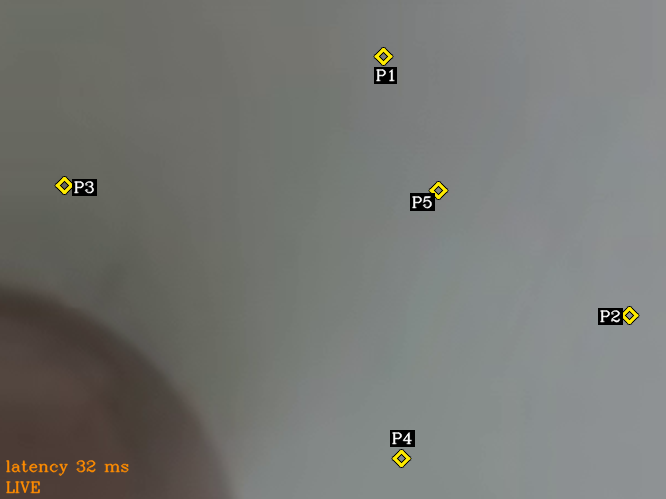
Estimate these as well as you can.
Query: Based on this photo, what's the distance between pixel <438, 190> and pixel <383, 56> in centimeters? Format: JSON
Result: {"estimate_cm": 1.7}
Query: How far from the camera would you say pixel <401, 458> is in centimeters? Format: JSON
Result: {"estimate_cm": 17.0}
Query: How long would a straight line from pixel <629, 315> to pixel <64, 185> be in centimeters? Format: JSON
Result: {"estimate_cm": 6.9}
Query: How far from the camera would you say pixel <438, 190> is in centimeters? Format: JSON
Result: {"estimate_cm": 15.7}
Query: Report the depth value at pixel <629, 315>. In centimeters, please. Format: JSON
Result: {"estimate_cm": 16.5}
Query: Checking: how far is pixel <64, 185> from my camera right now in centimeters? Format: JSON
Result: {"estimate_cm": 15.3}
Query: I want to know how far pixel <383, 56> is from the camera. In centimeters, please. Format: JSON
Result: {"estimate_cm": 15.0}
